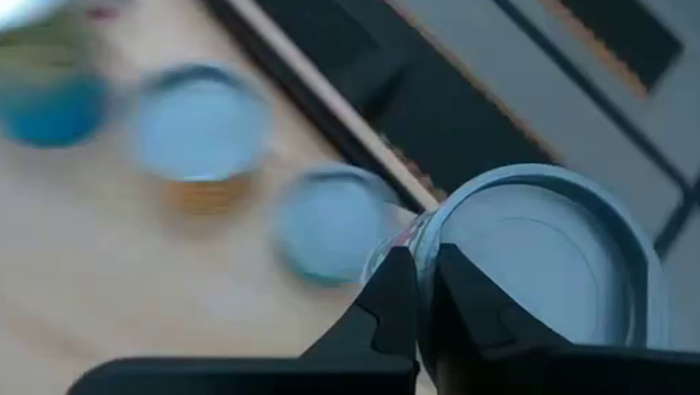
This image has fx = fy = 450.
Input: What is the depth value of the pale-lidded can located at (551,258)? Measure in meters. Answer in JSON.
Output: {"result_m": 0.11}
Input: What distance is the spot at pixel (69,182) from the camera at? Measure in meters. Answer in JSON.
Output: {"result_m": 0.26}
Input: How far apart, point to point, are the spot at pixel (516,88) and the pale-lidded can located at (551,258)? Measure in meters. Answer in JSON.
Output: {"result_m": 1.66}
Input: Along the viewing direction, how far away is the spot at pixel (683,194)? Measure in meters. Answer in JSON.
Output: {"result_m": 1.64}
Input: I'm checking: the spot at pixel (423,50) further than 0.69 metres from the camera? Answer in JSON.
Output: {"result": true}
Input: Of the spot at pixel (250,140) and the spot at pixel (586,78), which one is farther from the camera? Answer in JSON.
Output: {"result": "spot at pixel (586,78)"}
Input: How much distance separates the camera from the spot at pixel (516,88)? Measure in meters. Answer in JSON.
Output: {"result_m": 1.62}
